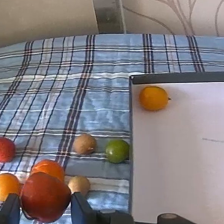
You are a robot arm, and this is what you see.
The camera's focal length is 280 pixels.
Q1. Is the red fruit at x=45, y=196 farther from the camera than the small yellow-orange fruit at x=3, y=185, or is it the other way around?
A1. the small yellow-orange fruit

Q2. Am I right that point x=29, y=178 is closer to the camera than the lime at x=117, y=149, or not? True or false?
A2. true

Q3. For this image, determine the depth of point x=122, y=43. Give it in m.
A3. 0.522 meters

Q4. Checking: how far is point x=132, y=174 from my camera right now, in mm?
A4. 248 millimeters

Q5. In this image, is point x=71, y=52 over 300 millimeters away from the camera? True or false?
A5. true

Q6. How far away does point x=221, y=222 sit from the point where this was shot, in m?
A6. 0.238 meters

